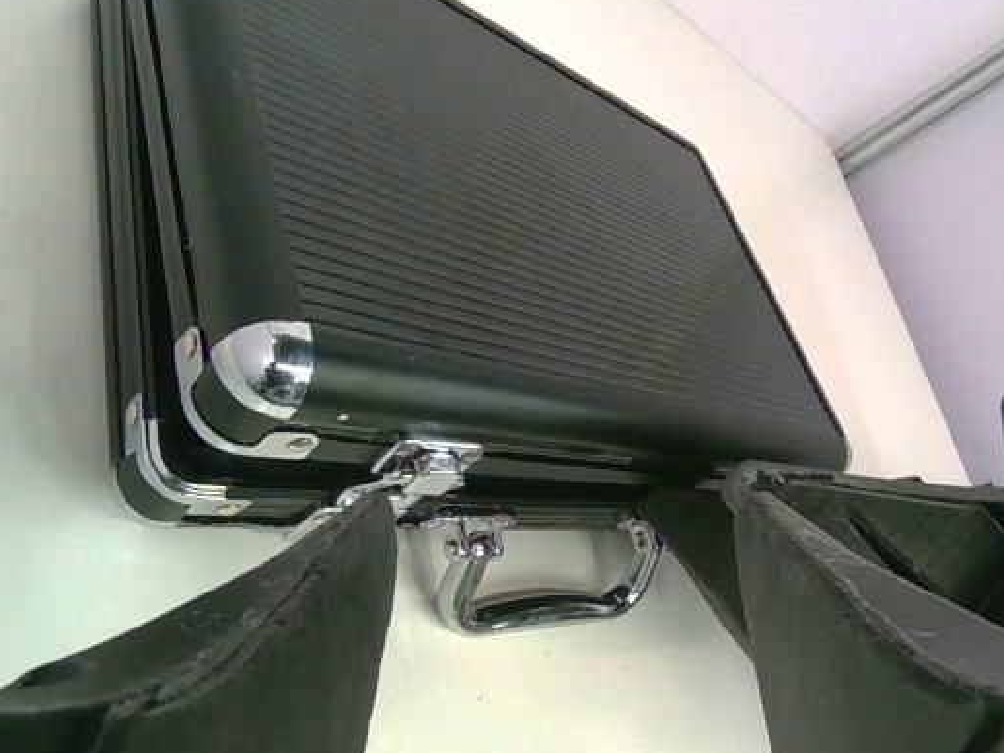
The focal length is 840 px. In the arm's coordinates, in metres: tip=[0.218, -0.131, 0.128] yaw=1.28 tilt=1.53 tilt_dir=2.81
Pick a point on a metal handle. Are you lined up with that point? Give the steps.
Metal handle: at (526, 608)
Going straight down, the gripper lands at: (235, 676)
Offset right in the picture ≈ 0.097 m
Offset up in the picture ≈ 0.047 m
Picture right, in the arm's axes = (cos(yaw), sin(yaw)) = (cos(1.28), sin(1.28)) = (0.287, 0.958)
Picture up, in the arm's axes = (-sin(yaw), cos(yaw)) = (-0.958, 0.287)
Move = offset right × picture right + offset up × picture up = 0.097 × (0.287, 0.958) + 0.047 × (-0.958, 0.287) = (-0.017, 0.106) m
Goal = tip + move = (0.218, -0.131) + (-0.017, 0.106) = (0.201, -0.025) m
Distance to move = √((-0.017)² + 0.106²) = 0.107 m
Lined up (within 0.02 m)? 0.107 ≥ 0.02, so no
